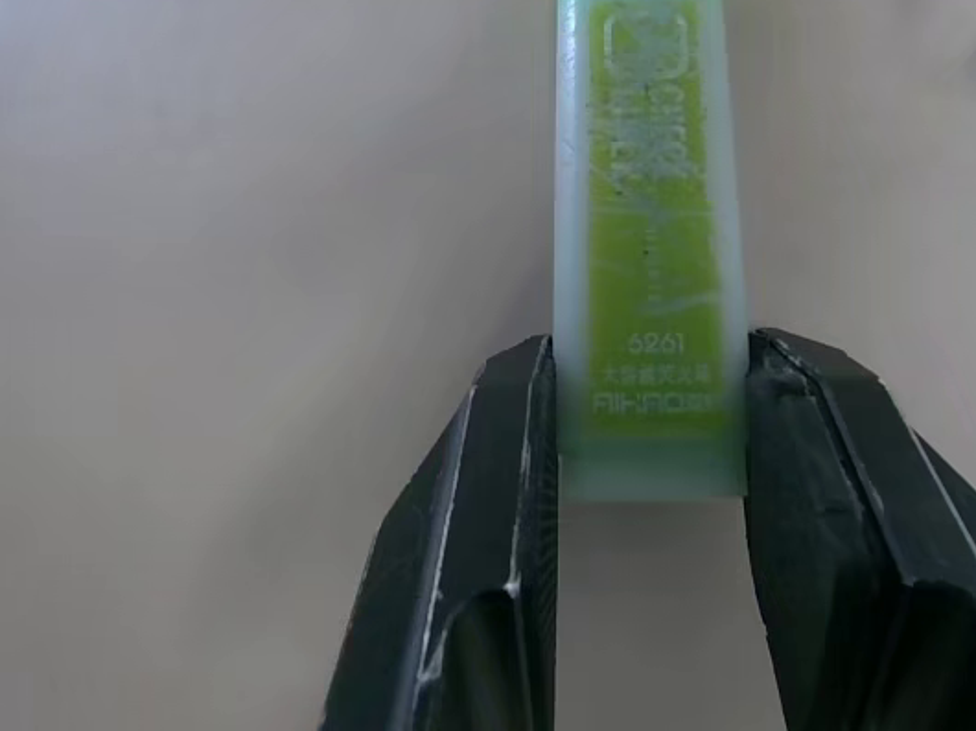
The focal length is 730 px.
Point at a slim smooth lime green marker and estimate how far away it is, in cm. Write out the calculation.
Location: (652, 324)
Opposite edges: (557, 173), (733, 173)
Size in the image = 733 − 557 = 176 px
True size ≈ 2.2 cm
Depth = focal length × true size ÷ size in the image = 730 × 2.2 ÷ 176 = 9.1 cm
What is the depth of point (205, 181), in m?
0.111
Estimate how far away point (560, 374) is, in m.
0.086
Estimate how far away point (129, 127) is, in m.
0.115
